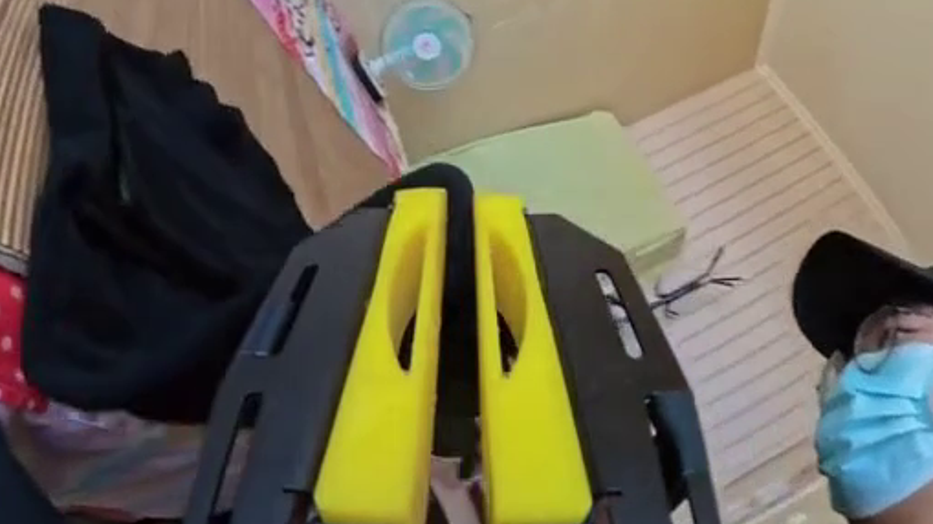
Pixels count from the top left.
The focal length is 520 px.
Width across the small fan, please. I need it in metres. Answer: That'd be about 0.36 m.
